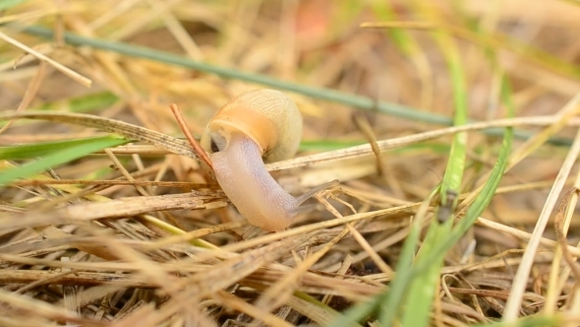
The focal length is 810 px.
When the snail at (x=250, y=152) and the green grass blade at (x=248, y=77) are compared by distance to the camera, the closer is the snail.
The difference in camera distance, point (x=319, y=111) minus the beige shell at (x=259, y=123), is 1.6 inches.
Judging by eye, point (x=360, y=266) is 4.0 inches from the camera.
The estimated distance from the snail at (x=250, y=152) to point (x=360, y=266) is 0.8 inches.
